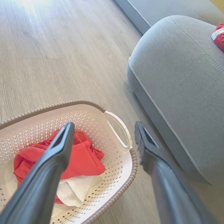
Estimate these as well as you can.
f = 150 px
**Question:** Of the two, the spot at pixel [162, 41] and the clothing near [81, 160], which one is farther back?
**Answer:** Probably the spot at pixel [162, 41].

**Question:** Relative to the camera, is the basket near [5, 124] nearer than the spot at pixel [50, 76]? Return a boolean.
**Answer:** True

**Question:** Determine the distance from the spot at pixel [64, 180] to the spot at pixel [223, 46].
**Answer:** Around 54.6 centimetres.

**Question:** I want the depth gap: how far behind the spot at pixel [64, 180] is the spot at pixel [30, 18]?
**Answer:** It's 35.2 centimetres farther away.

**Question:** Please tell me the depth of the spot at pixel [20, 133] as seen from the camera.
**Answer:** The depth is 31.9 centimetres.

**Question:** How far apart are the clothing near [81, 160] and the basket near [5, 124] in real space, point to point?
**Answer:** That's roughly 18.5 centimetres.

